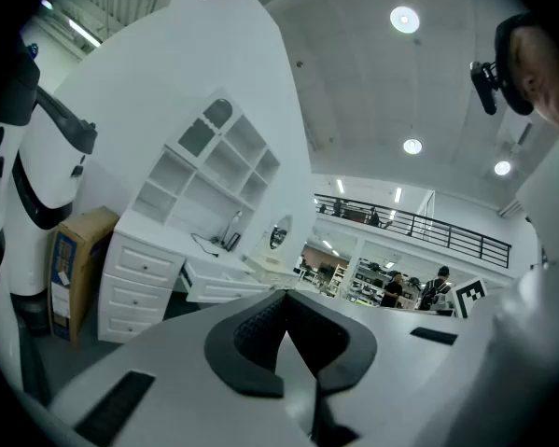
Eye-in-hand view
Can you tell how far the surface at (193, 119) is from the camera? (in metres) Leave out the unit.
0.78
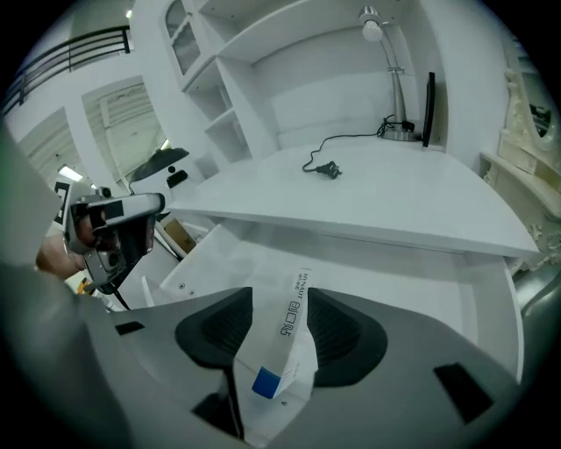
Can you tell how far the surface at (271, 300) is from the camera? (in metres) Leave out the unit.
0.21
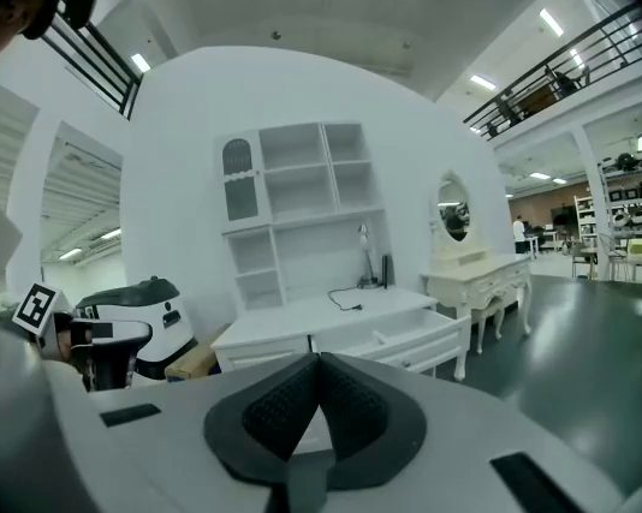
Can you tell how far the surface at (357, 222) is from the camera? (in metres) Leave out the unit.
1.30
